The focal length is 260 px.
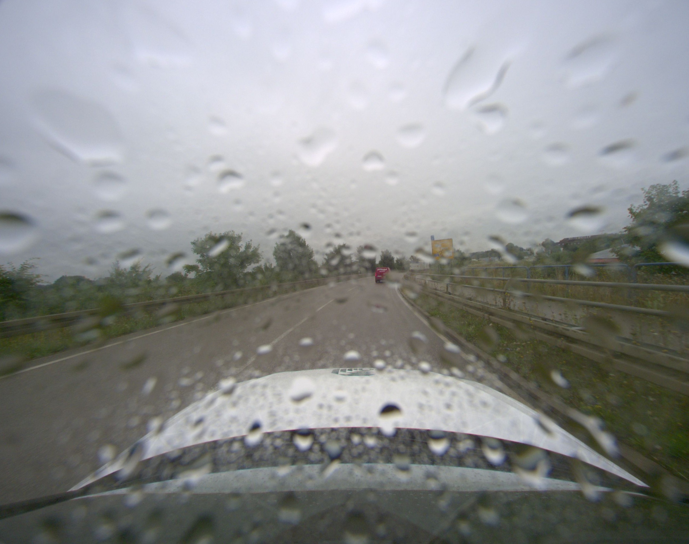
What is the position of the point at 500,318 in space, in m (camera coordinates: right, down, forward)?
(2.81, 0.88, 4.78)

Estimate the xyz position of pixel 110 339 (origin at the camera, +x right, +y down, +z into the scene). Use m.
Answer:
(-5.73, 1.63, 6.17)

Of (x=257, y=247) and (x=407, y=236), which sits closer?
(x=257, y=247)

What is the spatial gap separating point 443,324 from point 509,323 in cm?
236

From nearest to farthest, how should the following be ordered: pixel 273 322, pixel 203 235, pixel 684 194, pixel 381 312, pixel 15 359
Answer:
pixel 15 359 → pixel 273 322 → pixel 381 312 → pixel 684 194 → pixel 203 235

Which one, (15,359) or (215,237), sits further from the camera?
(215,237)

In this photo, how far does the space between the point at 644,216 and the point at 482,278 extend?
7.22 m

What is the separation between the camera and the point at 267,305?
465 inches

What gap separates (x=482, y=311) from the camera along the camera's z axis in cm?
556

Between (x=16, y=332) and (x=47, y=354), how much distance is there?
0.67 metres

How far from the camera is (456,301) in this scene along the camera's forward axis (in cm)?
736

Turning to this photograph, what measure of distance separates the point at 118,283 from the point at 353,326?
45.5 ft

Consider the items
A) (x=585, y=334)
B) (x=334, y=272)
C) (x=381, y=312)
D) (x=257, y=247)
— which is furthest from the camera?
(x=334, y=272)

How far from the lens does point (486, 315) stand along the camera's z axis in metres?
5.31

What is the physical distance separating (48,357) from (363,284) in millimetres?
23692

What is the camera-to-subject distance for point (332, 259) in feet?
164

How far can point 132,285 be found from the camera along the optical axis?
1384 centimetres

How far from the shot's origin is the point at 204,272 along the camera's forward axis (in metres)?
18.3

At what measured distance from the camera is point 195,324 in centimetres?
781

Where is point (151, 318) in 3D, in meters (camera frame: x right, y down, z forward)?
(-5.80, 1.40, 7.58)

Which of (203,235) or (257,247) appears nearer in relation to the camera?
(203,235)

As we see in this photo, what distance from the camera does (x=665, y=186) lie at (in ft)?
38.6

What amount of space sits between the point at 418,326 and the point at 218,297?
8.68 metres
